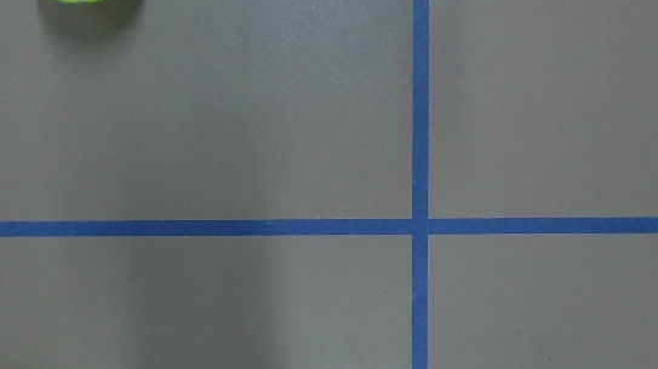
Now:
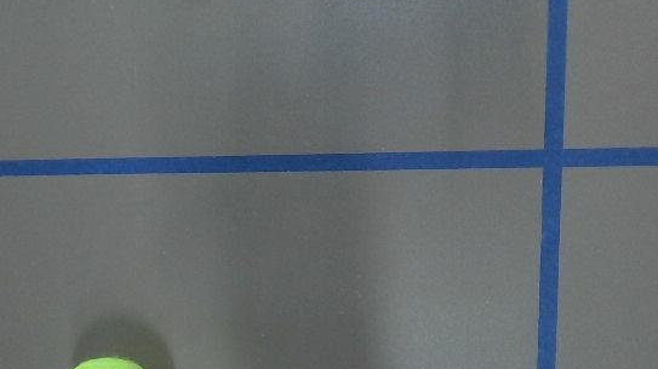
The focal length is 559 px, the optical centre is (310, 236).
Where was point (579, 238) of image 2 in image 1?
[444, 297]
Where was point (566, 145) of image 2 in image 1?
[430, 215]
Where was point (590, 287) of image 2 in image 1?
[455, 340]
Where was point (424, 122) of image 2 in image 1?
[308, 193]
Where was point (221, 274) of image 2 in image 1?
[119, 333]
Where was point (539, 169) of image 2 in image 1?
[408, 236]
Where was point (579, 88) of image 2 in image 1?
[440, 166]
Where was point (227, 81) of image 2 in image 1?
[126, 151]
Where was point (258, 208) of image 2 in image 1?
[156, 270]
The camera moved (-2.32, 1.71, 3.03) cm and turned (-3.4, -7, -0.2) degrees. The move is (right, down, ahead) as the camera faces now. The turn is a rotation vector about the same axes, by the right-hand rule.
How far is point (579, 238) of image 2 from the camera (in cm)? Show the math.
Match in image 1: (444, 297)
Lens distortion: small
With the camera's turn undone = (444, 297) rotated by (3.4, 7, 0.2) degrees = (518, 266)
Parallax in x = 518 - 579 = -61 px
Pixels from centre = 518 - 310 = 208 px
Depth = (focal length * move right - pixels from centre * move ahead) / parallax = (559 * (-2.32) - 208 * 3.03) / (-61) = (-1296.88 - 630.24) / (-61) = -1927.12 / (-61) = 31.6 cm
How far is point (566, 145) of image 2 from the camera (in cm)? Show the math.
Match in image 1: (430, 215)
Lens distortion: small
With the camera's turn undone = (430, 215) rotated by (3.4, 7, 0.2) degrees = (505, 181)
Parallax in x = 505 - 566 = -61 px
Pixels from centre = 505 - 310 = 195 px
Depth = (focal length * move right - pixels from centre * move ahead) / parallax = (559 * (-2.32) - 195 * 3.03) / (-61) = (-1296.88 - 590.85) / (-61) = -1887.73 / (-61) = 30.9 cm
